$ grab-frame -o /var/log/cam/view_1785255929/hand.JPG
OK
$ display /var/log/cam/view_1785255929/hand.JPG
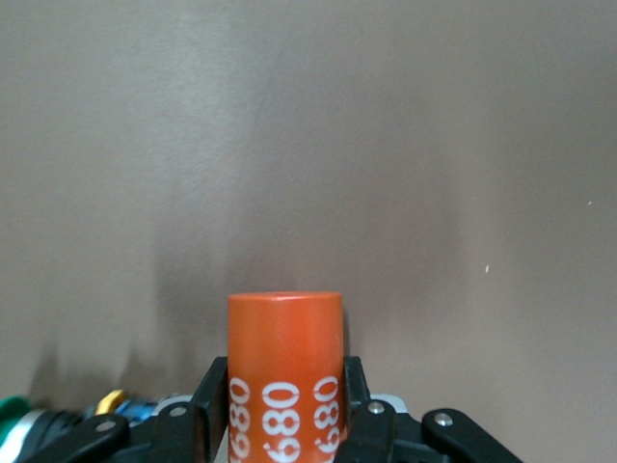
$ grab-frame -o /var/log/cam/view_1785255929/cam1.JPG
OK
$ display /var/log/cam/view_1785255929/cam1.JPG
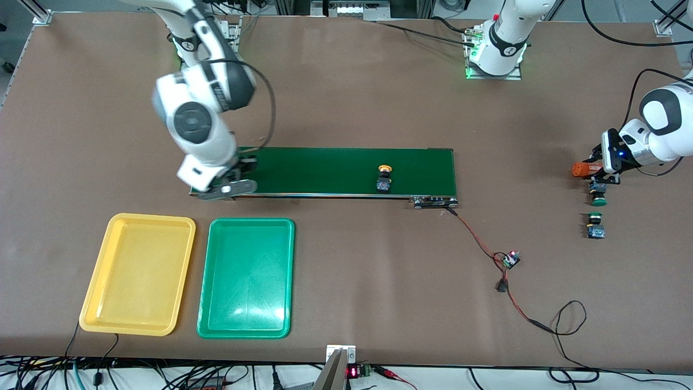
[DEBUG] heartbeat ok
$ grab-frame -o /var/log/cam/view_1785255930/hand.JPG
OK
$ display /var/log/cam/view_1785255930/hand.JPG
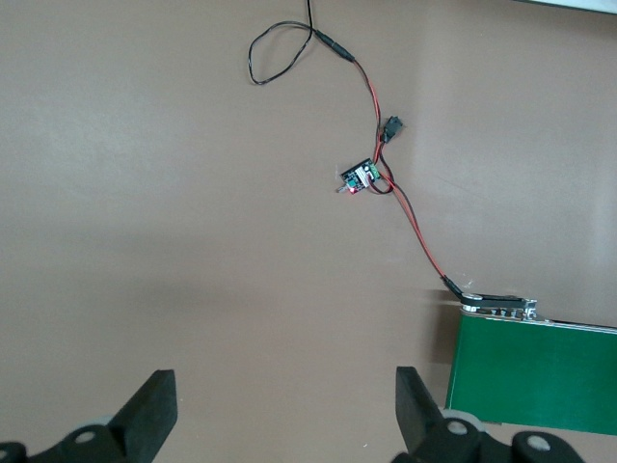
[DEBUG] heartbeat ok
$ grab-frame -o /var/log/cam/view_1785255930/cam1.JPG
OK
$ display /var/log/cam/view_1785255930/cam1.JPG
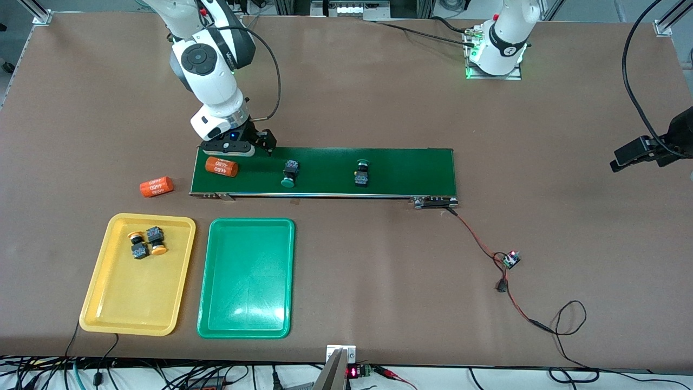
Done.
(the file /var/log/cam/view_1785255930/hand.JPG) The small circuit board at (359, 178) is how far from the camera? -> 55.5 cm
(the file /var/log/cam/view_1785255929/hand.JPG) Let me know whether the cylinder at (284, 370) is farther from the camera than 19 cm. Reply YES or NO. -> NO
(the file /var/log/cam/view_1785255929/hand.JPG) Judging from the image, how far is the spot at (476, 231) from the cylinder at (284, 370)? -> 11.8 cm
